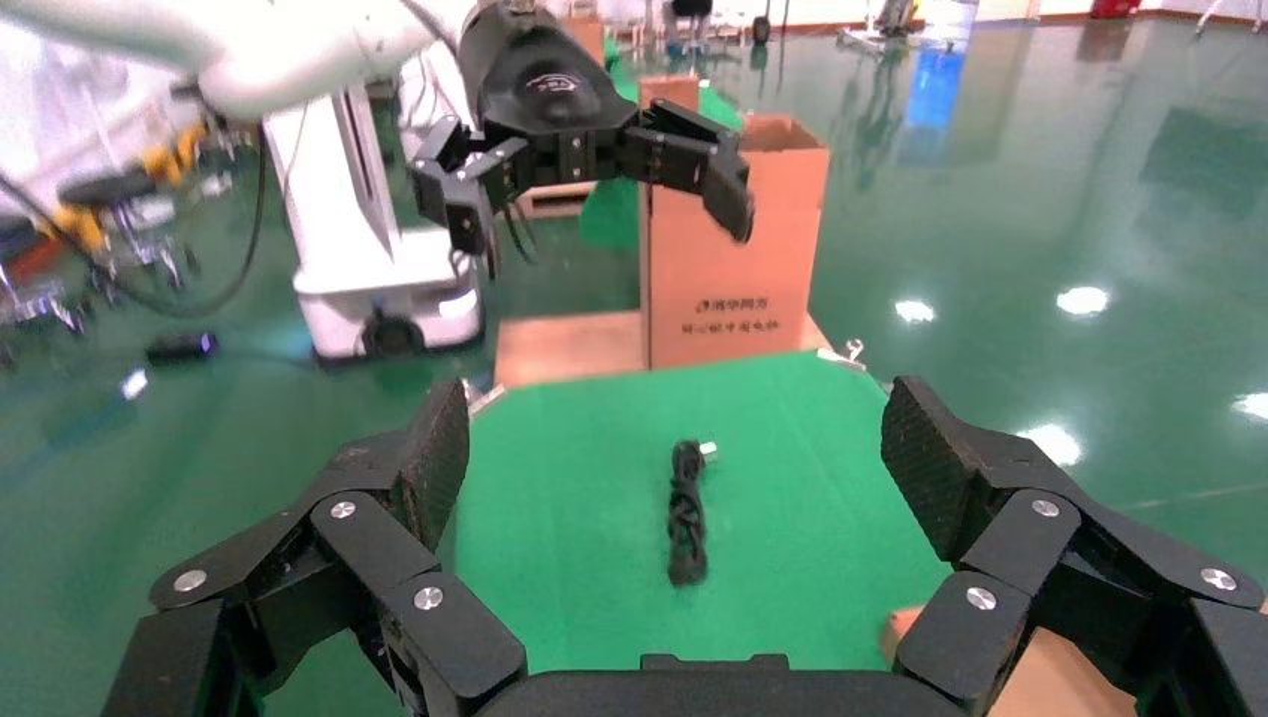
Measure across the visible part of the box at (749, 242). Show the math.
Real size ≈ 41.4 cm
Opposite edges: (642, 242), (815, 242)
Size in the image = 815 - 642 = 173 px
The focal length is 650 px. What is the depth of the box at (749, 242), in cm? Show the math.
Distance from the camera = focal length × real size / size in the image = 650 × 41.4 / 173 = 155.5 cm
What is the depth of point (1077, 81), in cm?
445.6
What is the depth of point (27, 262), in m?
2.825
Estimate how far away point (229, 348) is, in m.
2.341
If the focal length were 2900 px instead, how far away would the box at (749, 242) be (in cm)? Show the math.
Distance from the camera = focal length × real size / size in the image = 2900 × 41.4 / 173 = 694.0 cm
